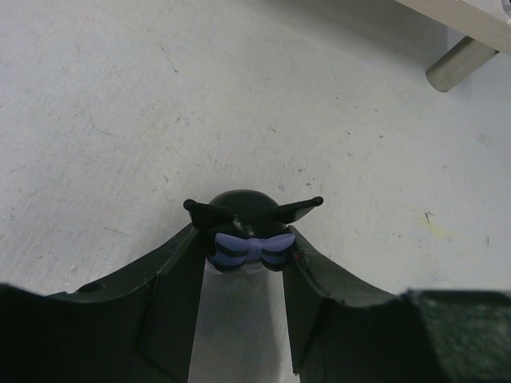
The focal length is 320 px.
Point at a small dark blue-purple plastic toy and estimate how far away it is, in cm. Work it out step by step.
Position in the image: (245, 234)
Edges: (253, 191), (255, 272)
Size in the image = sqrt((255 - 253)**2 + (272 - 191)**2) = 81 px
Physical size ~ 3.3 cm
Depth = focal length * physical size / size in the image = 320 * 3.3 / 81 = 13.0 cm
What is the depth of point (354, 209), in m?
0.191
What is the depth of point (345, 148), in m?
0.206
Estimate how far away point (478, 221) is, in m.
0.216
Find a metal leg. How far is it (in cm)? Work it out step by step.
Position in the image: (469, 53)
Edges: (450, 50), (469, 74)
Size in the image = sqrt((469 - 450)**2 + (74 - 50)**2) = 31 px
Physical size ~ 2.3 cm
Depth = focal length * physical size / size in the image = 320 * 2.3 / 31 = 23.7 cm
